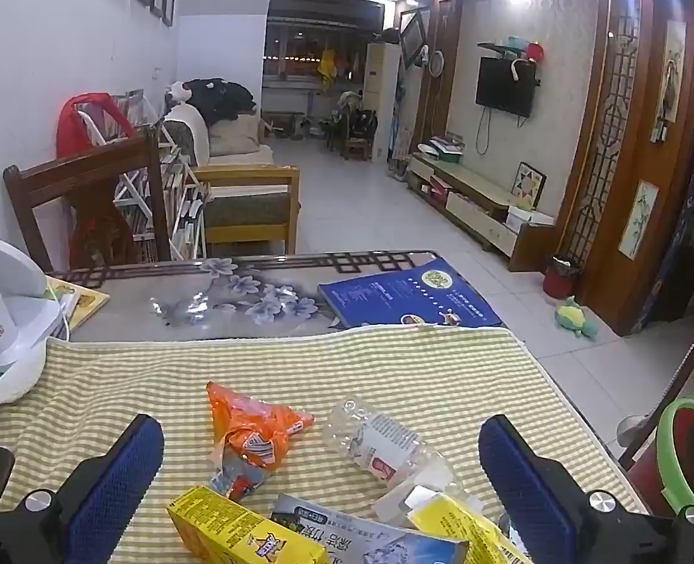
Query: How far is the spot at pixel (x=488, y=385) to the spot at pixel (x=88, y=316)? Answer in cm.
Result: 58.4 cm
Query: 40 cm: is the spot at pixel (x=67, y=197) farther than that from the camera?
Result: yes
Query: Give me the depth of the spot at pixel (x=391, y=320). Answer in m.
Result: 0.579 m
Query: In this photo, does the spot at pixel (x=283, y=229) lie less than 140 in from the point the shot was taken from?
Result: yes
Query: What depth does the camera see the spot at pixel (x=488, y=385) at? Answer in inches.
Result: 19.0 in
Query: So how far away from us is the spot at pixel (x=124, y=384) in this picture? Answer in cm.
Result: 39.7 cm
